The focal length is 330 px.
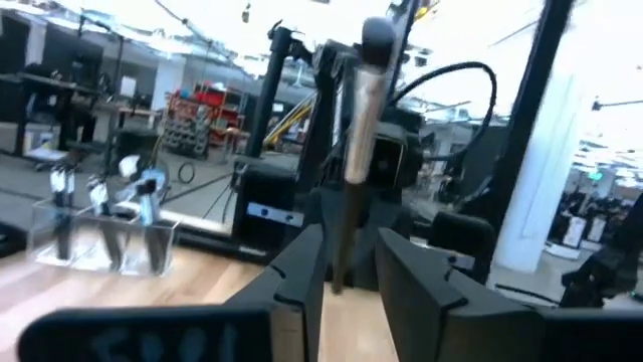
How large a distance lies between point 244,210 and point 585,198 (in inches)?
206.58

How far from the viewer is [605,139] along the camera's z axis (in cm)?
407.7

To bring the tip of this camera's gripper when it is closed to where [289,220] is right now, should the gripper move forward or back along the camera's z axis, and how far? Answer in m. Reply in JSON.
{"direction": "forward", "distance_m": 0.138}

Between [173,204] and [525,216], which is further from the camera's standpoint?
[525,216]

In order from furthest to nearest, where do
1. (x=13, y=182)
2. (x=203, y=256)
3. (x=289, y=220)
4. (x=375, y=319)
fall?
(x=13, y=182)
(x=203, y=256)
(x=375, y=319)
(x=289, y=220)

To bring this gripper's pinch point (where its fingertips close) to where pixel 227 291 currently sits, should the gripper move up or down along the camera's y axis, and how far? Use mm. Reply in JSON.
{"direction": "down", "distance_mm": 140}

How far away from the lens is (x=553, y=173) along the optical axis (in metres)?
3.496

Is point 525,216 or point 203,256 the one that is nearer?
point 203,256

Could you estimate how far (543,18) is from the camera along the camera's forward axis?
0.542 meters

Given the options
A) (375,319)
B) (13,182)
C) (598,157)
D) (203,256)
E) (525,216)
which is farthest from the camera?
(598,157)

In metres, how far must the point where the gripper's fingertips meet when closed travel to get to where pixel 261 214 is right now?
0.152

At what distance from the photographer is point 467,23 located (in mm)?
4045

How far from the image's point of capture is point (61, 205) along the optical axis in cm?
45.3

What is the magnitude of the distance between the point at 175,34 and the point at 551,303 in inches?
200.69

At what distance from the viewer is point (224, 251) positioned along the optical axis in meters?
0.597

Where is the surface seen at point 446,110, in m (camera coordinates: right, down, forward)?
(1.640, -0.991, 4.356)

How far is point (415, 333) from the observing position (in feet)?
0.239

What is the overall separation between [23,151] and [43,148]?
163mm

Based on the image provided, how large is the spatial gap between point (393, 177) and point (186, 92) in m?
4.942

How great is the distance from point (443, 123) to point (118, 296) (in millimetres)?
4494

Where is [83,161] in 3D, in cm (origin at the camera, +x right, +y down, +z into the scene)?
(-264.6, -24.7, 353.9)

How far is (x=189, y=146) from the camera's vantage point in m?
4.672

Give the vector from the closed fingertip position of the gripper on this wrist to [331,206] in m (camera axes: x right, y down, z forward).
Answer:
(-0.006, -0.004, 0.102)

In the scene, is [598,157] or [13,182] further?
[598,157]

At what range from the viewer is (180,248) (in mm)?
581

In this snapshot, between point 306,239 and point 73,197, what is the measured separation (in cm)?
52.0

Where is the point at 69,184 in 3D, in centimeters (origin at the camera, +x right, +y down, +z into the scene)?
(-37.7, 0.1, 47.7)
